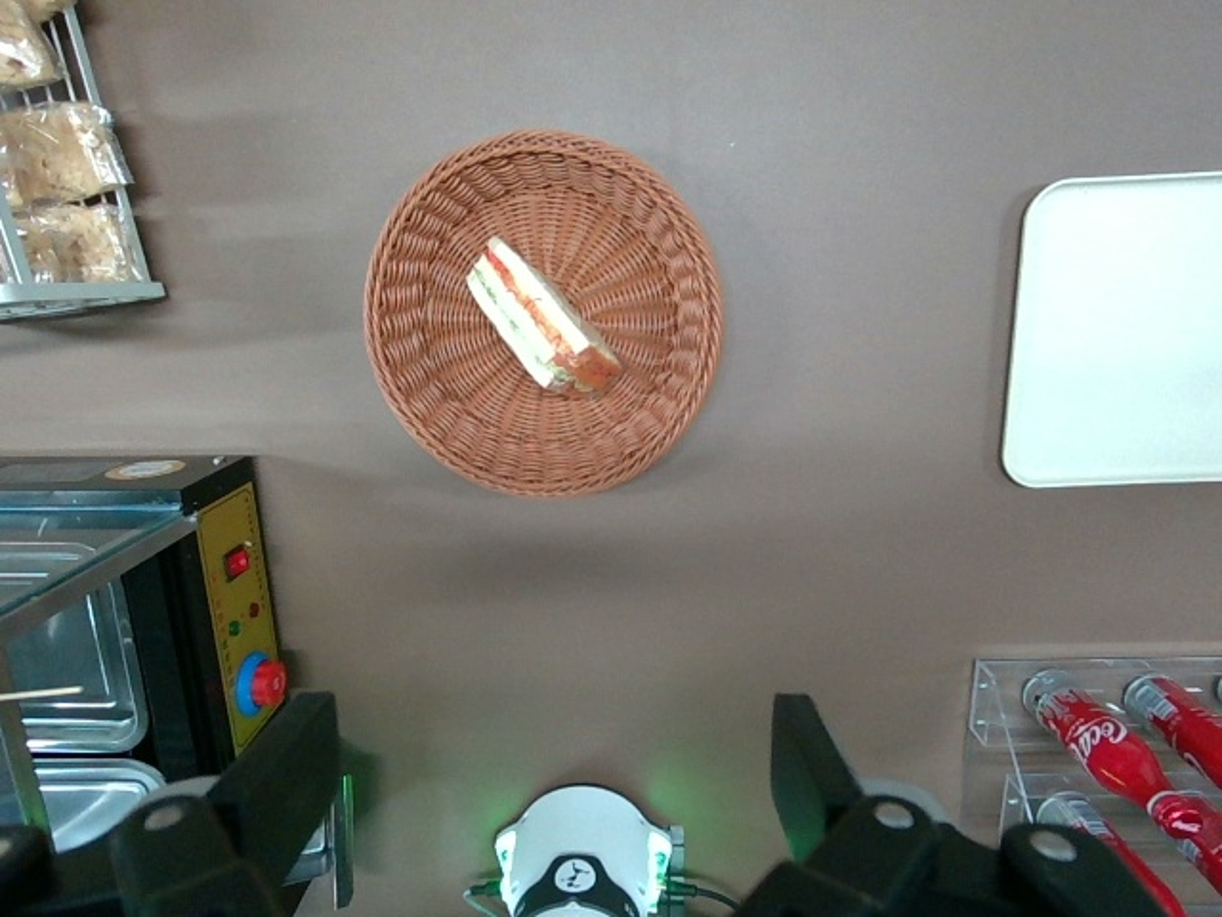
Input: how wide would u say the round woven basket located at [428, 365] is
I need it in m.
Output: 0.290m or so.
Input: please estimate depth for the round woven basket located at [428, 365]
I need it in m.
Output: Roughly 0.648m from the viewpoint.
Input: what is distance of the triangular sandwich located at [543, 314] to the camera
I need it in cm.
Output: Looks like 55.0cm.
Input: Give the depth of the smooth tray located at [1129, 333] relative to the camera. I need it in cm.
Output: Its depth is about 63.9cm.
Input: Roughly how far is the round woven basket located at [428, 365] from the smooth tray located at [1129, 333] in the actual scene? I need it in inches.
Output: That's roughly 24.1in.
